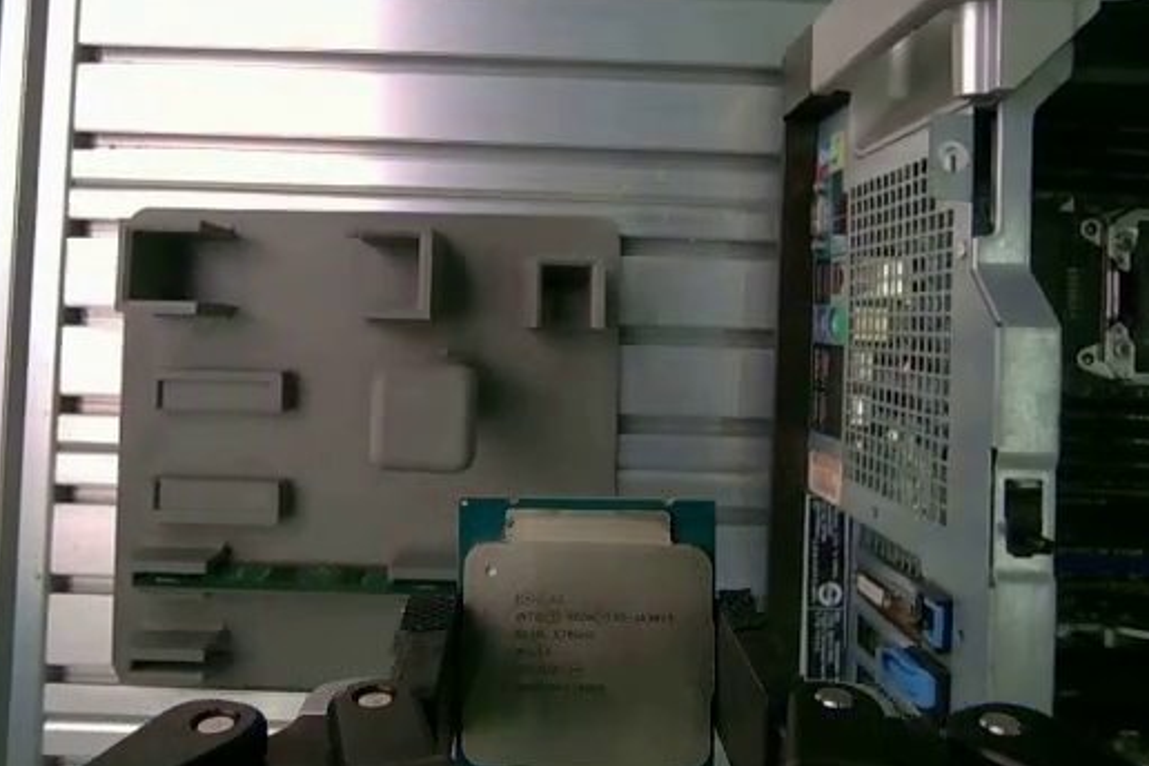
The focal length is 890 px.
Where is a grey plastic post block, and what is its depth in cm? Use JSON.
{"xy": [286, 479], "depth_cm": 38.7}
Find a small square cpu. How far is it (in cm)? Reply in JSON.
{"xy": [588, 595], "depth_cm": 15.0}
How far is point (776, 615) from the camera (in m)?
0.378
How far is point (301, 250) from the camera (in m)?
0.392
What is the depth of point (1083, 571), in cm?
36.7
